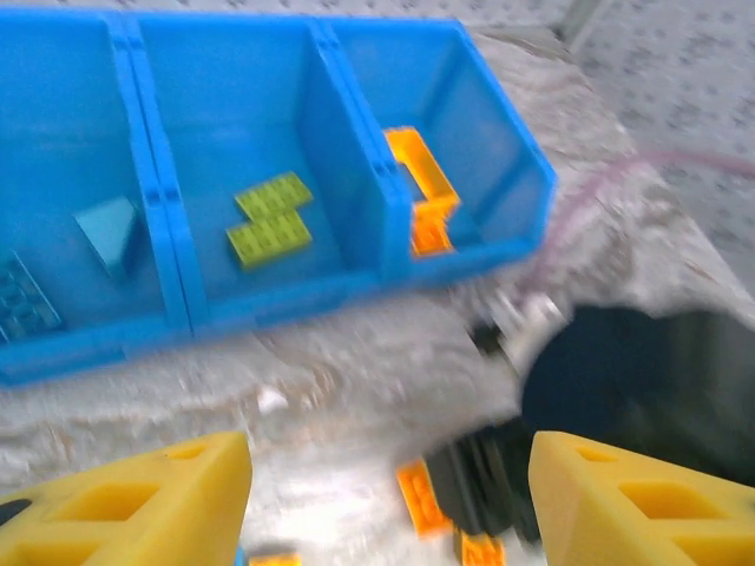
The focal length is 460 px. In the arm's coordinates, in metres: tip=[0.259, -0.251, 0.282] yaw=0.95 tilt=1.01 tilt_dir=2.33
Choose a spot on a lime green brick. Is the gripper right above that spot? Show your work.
Lime green brick: at (257, 242)
Where the gripper would land: (276, 526)
Gap right in the image ≈ -0.044 m
Gap up in the image ≈ 0.207 m
Image right, in the arm's axes = (cos(yaw), sin(yaw)) = (cos(0.95), sin(0.95)) = (0.582, 0.813)
Image up, in the arm's axes = (-sin(yaw), cos(yaw)) = (-0.813, 0.582)
Move = gap right · image right + gap up · image up = -0.044 · (0.582, 0.813) + 0.207 · (-0.813, 0.582) = (-0.194, 0.085) m
Goal = tip + move = (0.259, -0.251) + (-0.194, 0.085) = (0.065, -0.166) m
Length of the move = √((-0.194)² + 0.085²) = 0.212 m
Lined up (within 0.02 m)? 0.212 ≥ 0.02, so no
